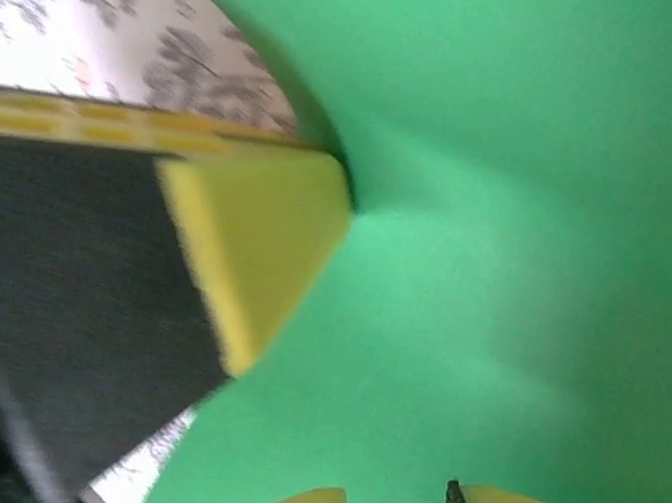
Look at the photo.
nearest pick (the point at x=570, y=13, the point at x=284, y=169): The point at x=570, y=13.
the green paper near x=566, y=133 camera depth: 82 mm.
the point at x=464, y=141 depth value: 94 mm.
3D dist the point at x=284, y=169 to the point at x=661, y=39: 57 mm.
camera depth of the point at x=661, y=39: 70 mm.
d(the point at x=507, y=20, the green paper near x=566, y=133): 17 mm.
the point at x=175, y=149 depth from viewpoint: 94 mm.
